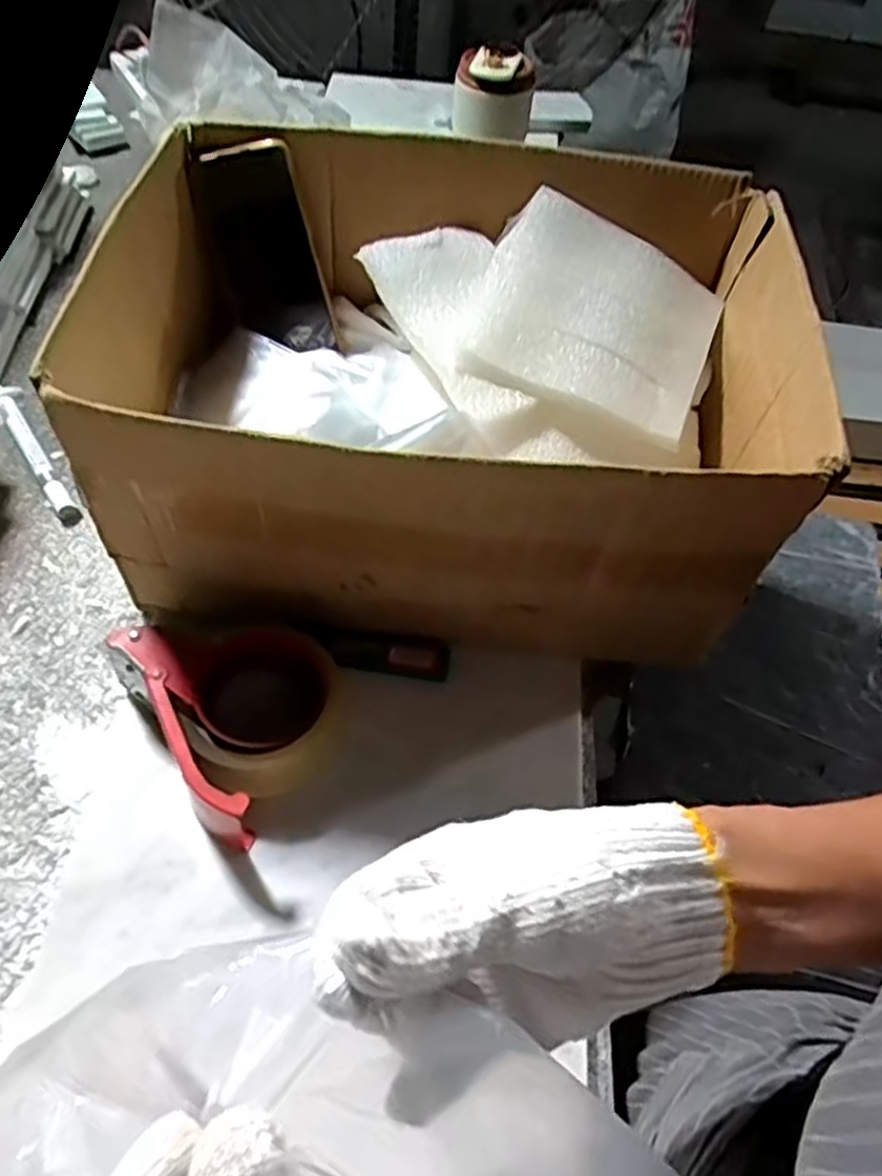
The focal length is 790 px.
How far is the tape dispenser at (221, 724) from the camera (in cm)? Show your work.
Edge pixels: (120, 681), (337, 681)
Real span ≈ 14.0 cm
Span in the image = 337 - 120 = 217 px
Depth = focal length * real span / span in the image = 790 * 14.0 / 217 = 51.0 cm
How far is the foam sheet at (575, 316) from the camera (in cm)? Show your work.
Edge pixels: (485, 270), (707, 358)
Real span ≈ 17.4 cm
Span in the image = sqrt((707 - 485)^2 + (358 - 270)^2) = 239 px
Depth = focal length * real span / span in the image = 790 * 17.4 / 239 = 57.5 cm
